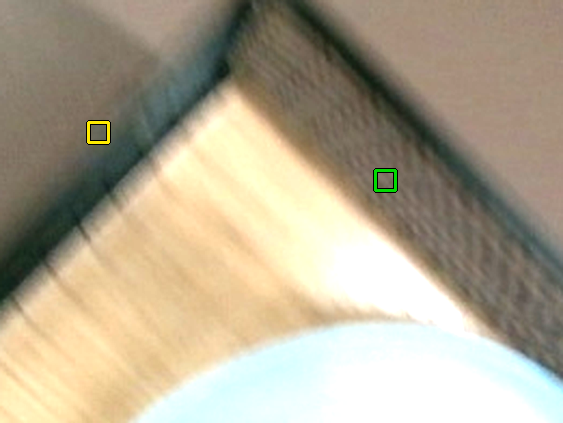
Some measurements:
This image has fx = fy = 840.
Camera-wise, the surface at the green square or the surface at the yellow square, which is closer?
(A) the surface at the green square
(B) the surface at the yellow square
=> A
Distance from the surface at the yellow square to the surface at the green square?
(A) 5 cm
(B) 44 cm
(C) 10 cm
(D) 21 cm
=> D
